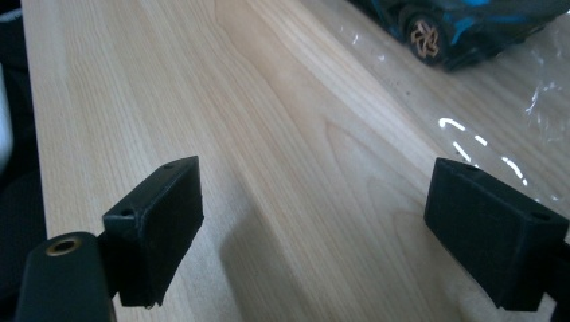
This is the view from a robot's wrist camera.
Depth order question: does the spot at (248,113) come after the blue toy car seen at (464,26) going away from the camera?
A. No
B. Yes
B
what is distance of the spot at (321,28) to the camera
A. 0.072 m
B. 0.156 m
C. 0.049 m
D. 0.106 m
B
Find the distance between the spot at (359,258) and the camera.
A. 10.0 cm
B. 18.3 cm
A
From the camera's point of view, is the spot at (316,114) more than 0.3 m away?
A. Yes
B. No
B
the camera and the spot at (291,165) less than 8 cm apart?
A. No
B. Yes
A
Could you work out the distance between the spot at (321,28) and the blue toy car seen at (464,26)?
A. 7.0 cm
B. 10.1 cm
A
